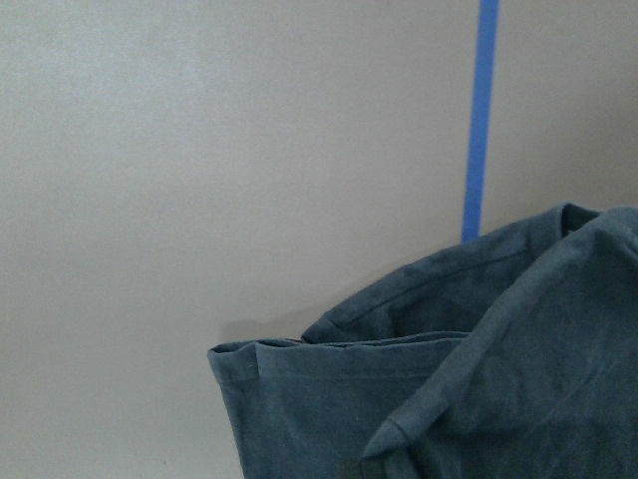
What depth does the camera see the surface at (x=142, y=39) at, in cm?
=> About 26.7 centimeters.
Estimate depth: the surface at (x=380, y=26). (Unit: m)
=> About 0.251 meters.
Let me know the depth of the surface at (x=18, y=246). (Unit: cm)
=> About 29.7 centimeters.
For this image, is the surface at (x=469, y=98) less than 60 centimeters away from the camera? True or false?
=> True.
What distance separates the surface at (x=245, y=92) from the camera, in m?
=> About 0.265 meters.
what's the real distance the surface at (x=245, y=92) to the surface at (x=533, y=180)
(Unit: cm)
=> About 16.9 centimeters.
